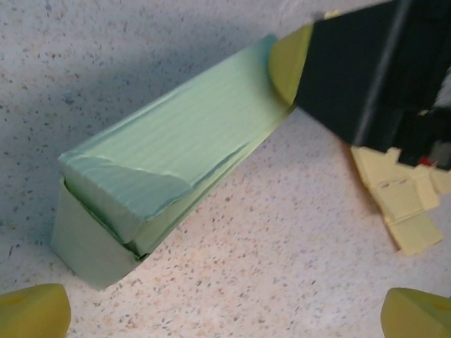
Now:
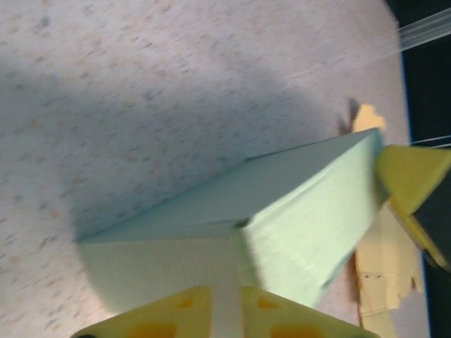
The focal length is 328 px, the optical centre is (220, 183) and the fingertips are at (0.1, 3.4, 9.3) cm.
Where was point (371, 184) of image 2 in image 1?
[266, 88]
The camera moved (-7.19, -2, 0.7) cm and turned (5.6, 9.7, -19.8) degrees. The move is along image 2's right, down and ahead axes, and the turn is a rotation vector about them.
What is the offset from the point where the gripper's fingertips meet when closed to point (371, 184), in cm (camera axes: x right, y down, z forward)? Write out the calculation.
Match in image 1: (266, 88)
Lens distortion: small
Without the rotation = (266, 88) rotated by (-5.6, -9.7, 19.8) degrees = (234, 134)
Disparity in x = 234 - 371 = -137 px
Pixels from centre = 234 - 220 = 14 px
Depth = (focal length * move right - pixels from centre * move ahead) / disparity = (328 * (-7.19) - 14 * 0.7) / (-137) = (-2358.32 - 9.8) / (-137) = -2368.12 / (-137) = 17.3 cm
Right of the camera = (x - centre x) * depth / focal length = (371 - 220) * 17.3 / 328 = 8.0 cm
Down from the camera = (y - centre y) * depth / focal length = (184 - 183) * 17.3 / 328 = 0.1 cm
From the fingertips = (right, down, depth) - fingertips = (8.0, 0.1, 17.3) - (0.1, 3.4, 9.3) = (7.9, -3.3, 8.0) cm
Would closing now pinch that exact spot? no
